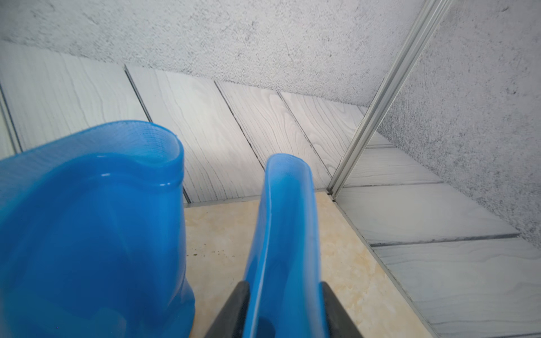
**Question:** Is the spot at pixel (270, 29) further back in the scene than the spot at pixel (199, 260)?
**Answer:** yes

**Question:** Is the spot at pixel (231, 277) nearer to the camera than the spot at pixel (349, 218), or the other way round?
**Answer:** the spot at pixel (231, 277)

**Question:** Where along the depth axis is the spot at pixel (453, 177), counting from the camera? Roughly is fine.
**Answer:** approximately 54 centimeters

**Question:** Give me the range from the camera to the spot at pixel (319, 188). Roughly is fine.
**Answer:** approximately 54 centimeters

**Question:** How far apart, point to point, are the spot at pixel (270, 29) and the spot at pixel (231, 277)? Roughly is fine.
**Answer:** approximately 50 centimeters

